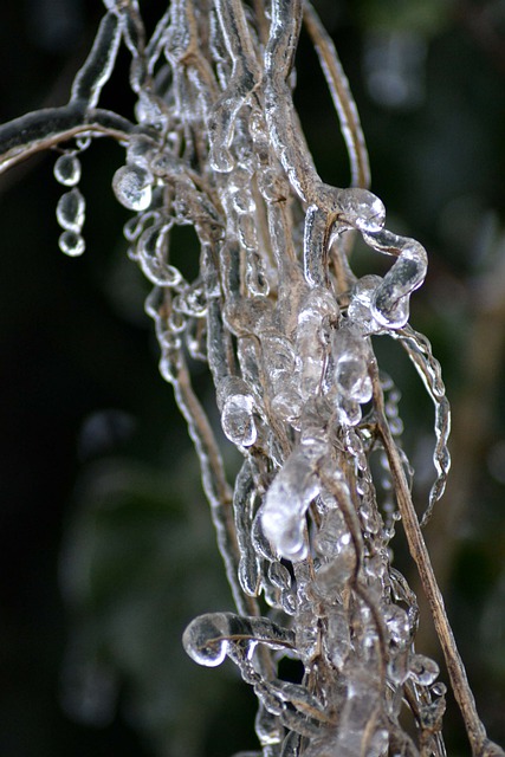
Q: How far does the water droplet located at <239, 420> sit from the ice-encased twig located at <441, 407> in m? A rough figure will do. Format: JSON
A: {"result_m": 0.06}
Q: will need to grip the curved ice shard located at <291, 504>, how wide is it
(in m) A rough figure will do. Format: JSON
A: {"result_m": 0.01}
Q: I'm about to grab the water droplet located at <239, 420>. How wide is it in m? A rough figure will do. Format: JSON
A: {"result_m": 0.01}
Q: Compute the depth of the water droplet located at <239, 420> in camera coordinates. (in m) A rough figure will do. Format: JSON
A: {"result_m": 0.44}
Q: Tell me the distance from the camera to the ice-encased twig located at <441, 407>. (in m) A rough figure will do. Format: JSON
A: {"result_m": 0.45}
